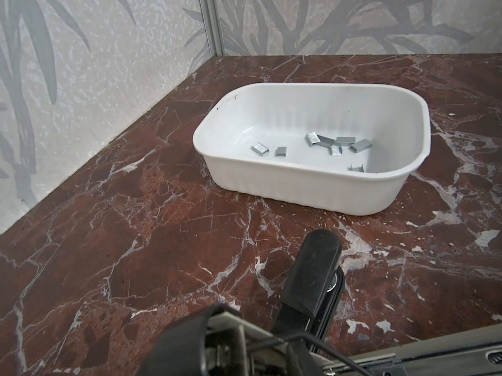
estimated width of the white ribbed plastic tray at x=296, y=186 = 9.2 inches
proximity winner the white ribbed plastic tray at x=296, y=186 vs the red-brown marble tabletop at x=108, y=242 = the white ribbed plastic tray
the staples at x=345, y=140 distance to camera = 13.0 inches
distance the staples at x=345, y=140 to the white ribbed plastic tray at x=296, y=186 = 5.2 inches
